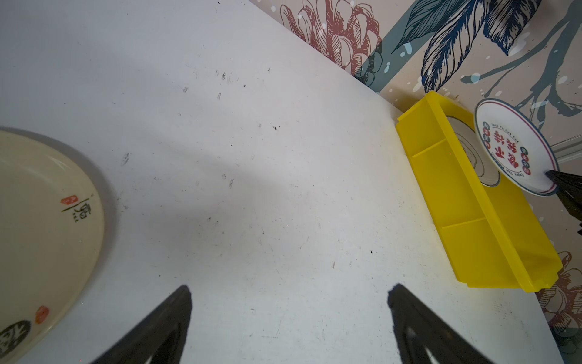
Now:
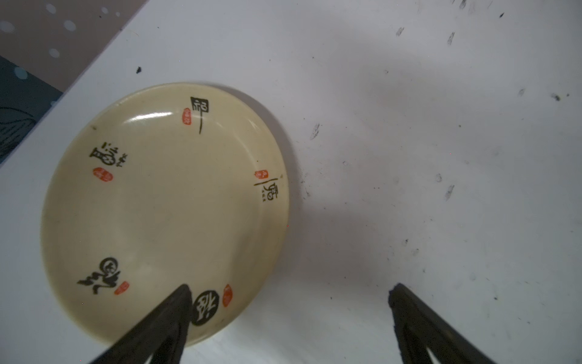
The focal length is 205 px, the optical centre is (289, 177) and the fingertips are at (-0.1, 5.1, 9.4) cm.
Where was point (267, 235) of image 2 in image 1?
[84, 246]
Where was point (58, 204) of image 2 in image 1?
out of view
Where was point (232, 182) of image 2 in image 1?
[36, 210]
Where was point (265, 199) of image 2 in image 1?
[77, 219]
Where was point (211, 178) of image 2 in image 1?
out of view
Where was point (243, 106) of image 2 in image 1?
[41, 146]
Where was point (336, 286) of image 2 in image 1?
[161, 265]
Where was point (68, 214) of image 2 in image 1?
out of view
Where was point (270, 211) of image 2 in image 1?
[83, 227]
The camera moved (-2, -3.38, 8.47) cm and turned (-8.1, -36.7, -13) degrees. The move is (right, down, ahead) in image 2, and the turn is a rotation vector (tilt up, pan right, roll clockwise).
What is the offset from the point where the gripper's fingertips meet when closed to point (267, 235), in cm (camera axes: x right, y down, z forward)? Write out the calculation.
Match in image 1: (84, 246)
Lens distortion: small
With the camera's turn undone = (84, 246) rotated by (8.1, 36.7, 13) degrees = (256, 179)
Disparity in y = 179 − 235 = -56 px
Pixels from centre = 179 − 177 = 2 px
Depth = (focal length × move down − pixels from centre × move ahead) ÷ disparity = (205 × (-3.38) − 2 × 8.47) ÷ (-56) = (-692.9 − 16.94) ÷ (-56) = -709.84 ÷ (-56) = 12.7 cm
Right of the camera ≈ -1.4 cm
Down from the camera ≈ 3.4 cm
Offset = (right, down, depth) − fingertips = (-1.4, 3.4, 12.7) − (-0.1, 5.1, 9.4) = (-1.3, -1.7, 3.3) cm
Would closing now pinch that exact spot? no
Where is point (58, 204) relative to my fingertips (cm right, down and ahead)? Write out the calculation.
Match in image 1: out of view, so can't triangulate
Estimated depth ≈ 12.8 cm
Right of the camera = (x − centre x) × depth ÷ focal length = (58 − 289) × 12.8 ÷ 205 = -14.4 cm
Down from the camera = (y − centre y) × depth ÷ focal length = (204 − 177) × 12.8 ÷ 205 = 1.7 cm
Offset = (right, down, depth) − fingertips = (-14.4, 1.7, 12.8) − (-0.1, 5.1, 9.4) = (-14.3, -3.4, 3.4) cm
Would closing now pinch that exact spot? no
